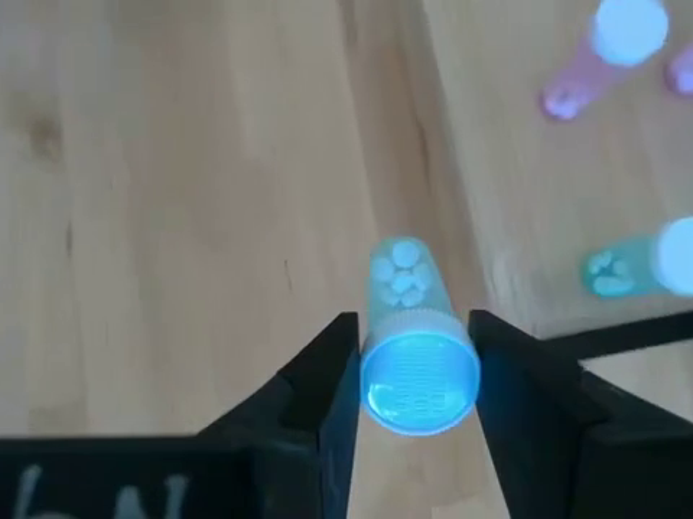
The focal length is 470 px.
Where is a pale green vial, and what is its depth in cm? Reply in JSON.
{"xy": [416, 359], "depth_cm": 9.3}
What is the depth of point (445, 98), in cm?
23.4
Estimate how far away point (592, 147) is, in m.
0.230
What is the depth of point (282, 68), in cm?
39.1
